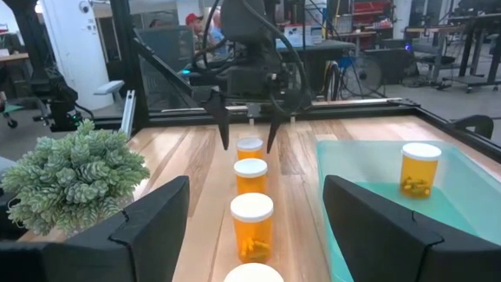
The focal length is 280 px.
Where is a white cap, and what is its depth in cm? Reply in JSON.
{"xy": [253, 278], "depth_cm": 21.3}
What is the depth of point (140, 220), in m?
0.068
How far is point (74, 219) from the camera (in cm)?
29.8
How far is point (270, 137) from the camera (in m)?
0.452
